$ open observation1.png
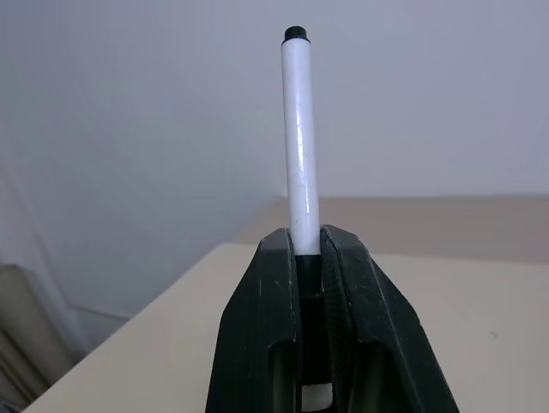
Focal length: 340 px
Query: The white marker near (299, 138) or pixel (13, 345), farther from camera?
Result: pixel (13, 345)
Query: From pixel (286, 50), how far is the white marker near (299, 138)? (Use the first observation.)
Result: about 28 millimeters
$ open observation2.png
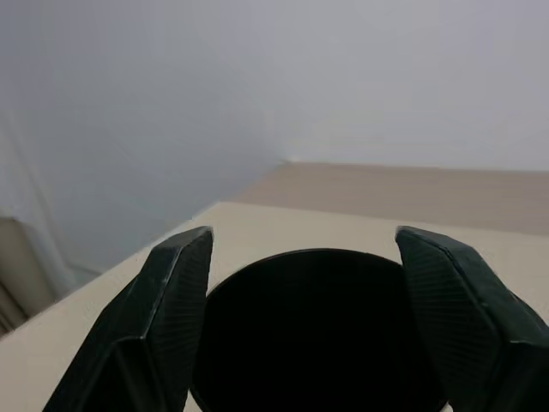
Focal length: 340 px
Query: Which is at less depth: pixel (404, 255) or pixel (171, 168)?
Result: pixel (404, 255)
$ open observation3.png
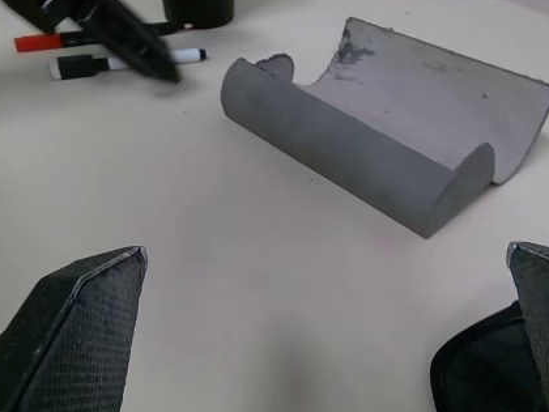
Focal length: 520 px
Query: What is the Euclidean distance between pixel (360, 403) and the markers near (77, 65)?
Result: about 291 millimeters
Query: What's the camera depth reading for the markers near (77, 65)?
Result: about 349 millimeters
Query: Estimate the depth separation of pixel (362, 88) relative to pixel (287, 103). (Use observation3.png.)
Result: about 63 millimeters
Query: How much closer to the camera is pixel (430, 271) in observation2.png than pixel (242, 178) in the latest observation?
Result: 184 millimeters
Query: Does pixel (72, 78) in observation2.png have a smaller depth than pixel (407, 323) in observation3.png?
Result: no
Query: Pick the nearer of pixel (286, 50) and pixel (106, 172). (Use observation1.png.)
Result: pixel (286, 50)
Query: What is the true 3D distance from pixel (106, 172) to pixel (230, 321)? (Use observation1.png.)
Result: about 895 millimeters
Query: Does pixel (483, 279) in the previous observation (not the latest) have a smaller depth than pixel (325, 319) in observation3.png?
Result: yes
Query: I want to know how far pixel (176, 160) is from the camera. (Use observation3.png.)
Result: about 276 millimeters
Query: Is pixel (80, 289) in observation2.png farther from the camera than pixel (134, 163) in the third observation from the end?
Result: no
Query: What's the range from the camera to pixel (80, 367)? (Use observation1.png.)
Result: about 337 millimeters
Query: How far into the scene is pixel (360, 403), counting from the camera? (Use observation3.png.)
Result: about 162 millimeters
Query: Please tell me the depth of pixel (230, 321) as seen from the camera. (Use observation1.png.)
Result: about 64 millimeters
